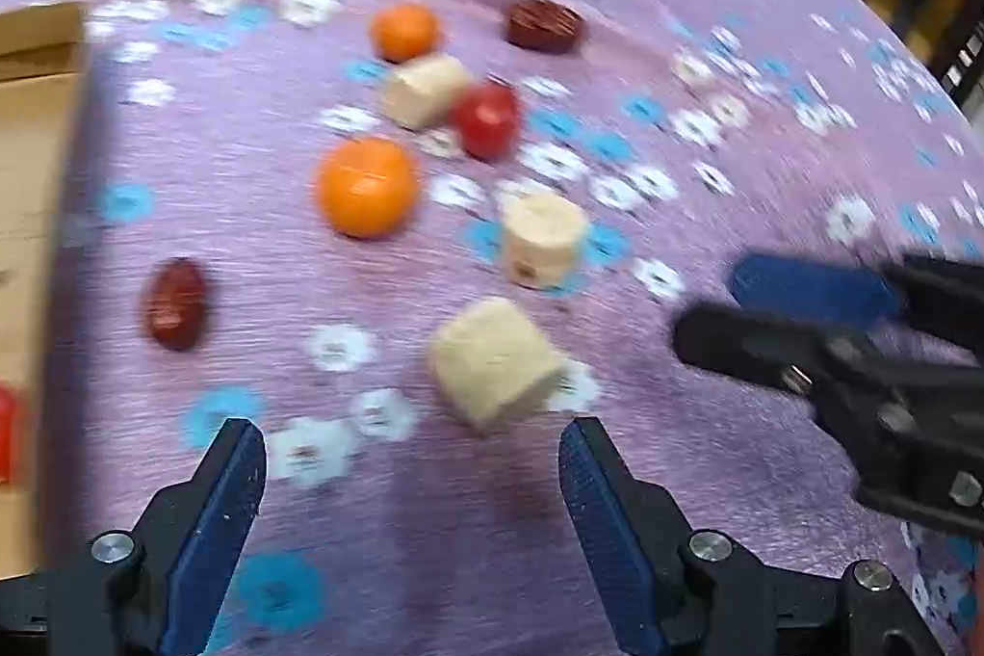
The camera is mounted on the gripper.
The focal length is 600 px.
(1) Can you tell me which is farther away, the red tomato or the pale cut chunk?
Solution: The red tomato.
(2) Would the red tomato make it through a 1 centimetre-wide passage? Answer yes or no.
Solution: No.
